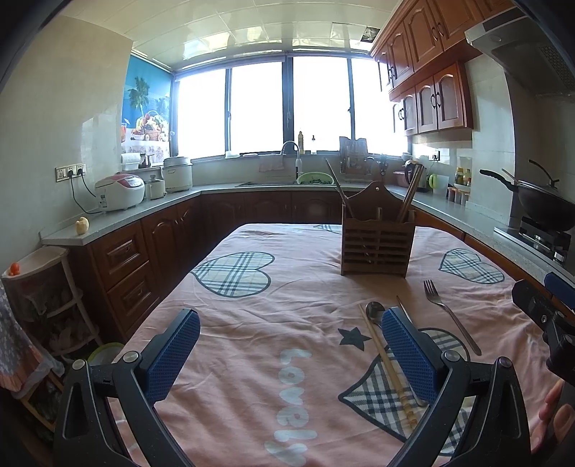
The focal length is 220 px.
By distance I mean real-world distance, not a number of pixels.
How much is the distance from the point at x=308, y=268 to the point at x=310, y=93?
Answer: ~2.011 meters
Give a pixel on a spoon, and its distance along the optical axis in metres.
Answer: x=374, y=311, 0.289 meters
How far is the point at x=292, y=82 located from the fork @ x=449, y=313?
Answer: ~2.251 meters
